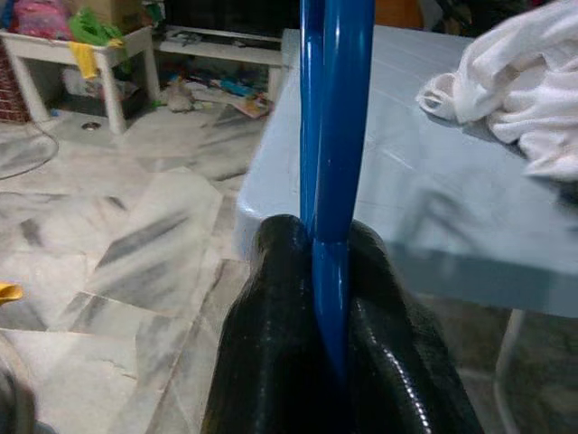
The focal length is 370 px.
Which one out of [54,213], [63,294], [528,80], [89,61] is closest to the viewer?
[528,80]

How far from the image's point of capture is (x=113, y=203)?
4.107 feet

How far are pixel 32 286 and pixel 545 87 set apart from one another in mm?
1177

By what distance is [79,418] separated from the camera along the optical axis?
2.565 feet

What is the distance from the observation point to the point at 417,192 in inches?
11.03

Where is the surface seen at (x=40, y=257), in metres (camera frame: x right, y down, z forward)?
(-0.733, 0.114, 1.057)

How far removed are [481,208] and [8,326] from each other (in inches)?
42.77

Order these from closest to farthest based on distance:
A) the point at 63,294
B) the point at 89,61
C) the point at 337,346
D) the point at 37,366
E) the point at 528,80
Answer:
the point at 337,346 < the point at 528,80 < the point at 37,366 < the point at 63,294 < the point at 89,61

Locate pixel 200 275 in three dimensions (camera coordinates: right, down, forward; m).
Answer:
(-0.267, 0.167, 1.063)

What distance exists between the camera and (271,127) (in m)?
0.34

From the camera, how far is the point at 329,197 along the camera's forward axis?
64 mm

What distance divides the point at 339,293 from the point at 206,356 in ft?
3.02

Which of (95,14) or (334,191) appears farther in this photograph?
(95,14)

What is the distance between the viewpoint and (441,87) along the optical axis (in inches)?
15.76

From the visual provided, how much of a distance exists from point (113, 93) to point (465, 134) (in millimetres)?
1522

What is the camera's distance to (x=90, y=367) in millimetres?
854

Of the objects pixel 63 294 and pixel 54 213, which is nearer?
pixel 63 294

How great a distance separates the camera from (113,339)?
2.970ft

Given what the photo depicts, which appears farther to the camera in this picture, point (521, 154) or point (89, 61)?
point (89, 61)

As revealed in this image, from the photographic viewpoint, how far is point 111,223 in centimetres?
118.2

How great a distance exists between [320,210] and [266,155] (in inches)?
9.36

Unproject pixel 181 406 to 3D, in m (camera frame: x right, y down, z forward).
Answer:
(-0.251, 0.422, 0.819)

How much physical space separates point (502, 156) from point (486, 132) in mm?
51
